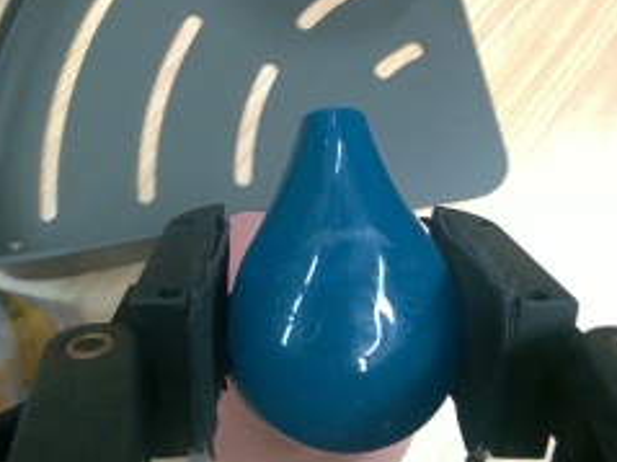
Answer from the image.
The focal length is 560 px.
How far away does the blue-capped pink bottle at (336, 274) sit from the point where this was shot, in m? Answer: 0.088 m, roughly.
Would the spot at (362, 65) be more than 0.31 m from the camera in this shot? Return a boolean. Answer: false
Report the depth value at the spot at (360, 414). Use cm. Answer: Approximately 8.6 cm.
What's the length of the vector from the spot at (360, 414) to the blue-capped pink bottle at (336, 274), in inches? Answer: 0.8 in or so.
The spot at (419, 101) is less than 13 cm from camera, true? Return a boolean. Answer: false
